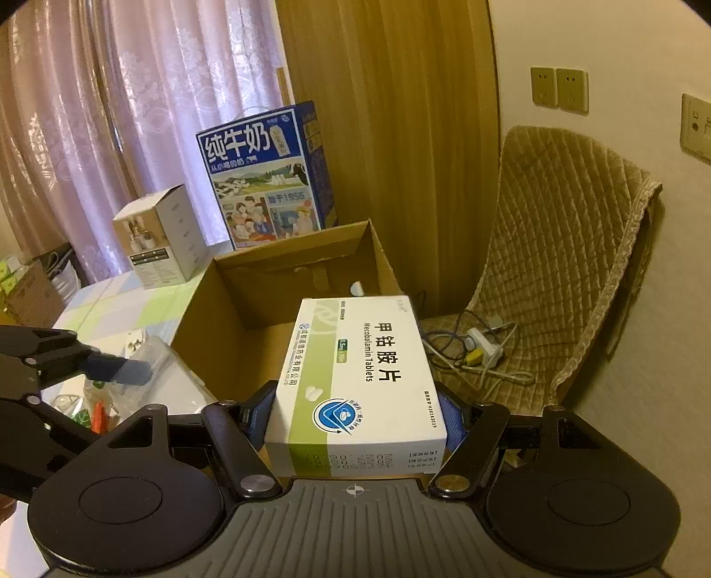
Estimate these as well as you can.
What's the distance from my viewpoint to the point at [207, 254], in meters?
0.713
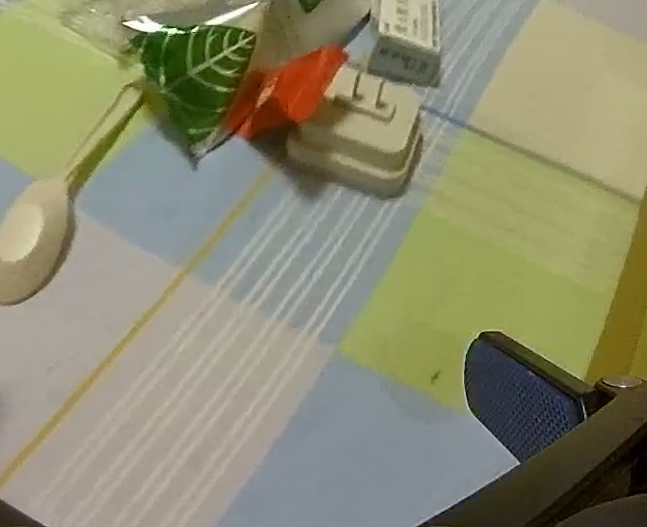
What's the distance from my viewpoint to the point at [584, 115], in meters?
0.431
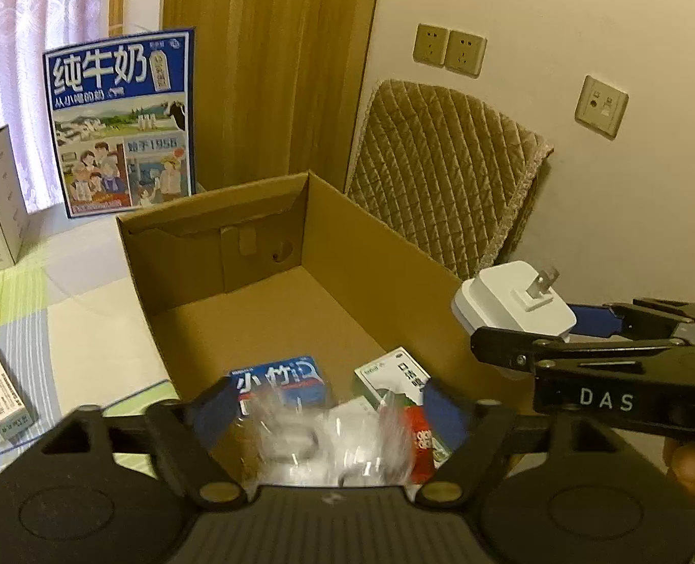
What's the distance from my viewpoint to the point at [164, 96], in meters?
0.435
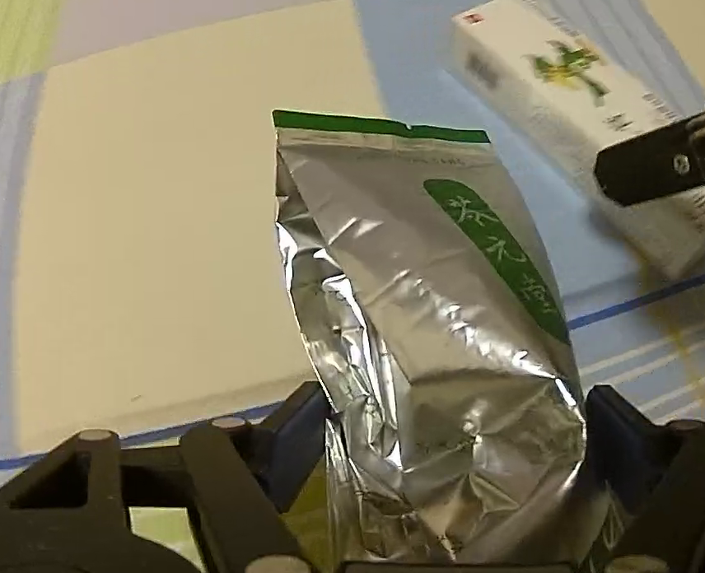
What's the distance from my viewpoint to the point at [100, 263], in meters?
0.200
